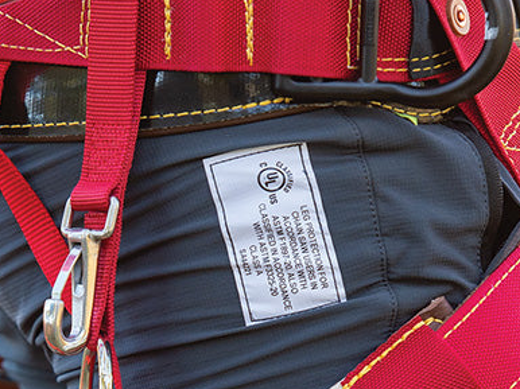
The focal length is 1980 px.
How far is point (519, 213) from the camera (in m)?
0.96
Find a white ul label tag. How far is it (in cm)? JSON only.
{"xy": [275, 232], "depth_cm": 90.0}
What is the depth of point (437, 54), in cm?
91.6
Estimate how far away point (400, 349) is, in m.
0.91
